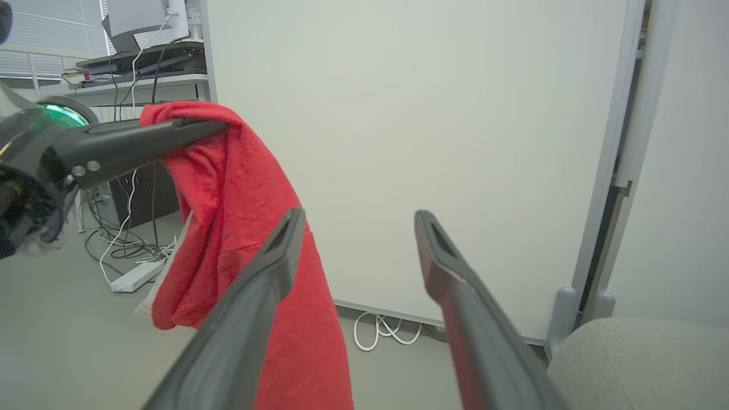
Between the spot at pixel (560, 80) and the spot at pixel (93, 210), the more distant from the lens is the spot at pixel (93, 210).
Between the spot at pixel (474, 210) and the spot at pixel (569, 69), the more distant from the lens is the spot at pixel (474, 210).
Between the spot at pixel (499, 168) and the spot at pixel (315, 179), the more distant from the lens is the spot at pixel (315, 179).
The distance between the lens and the spot at pixel (559, 266) is 630 mm.
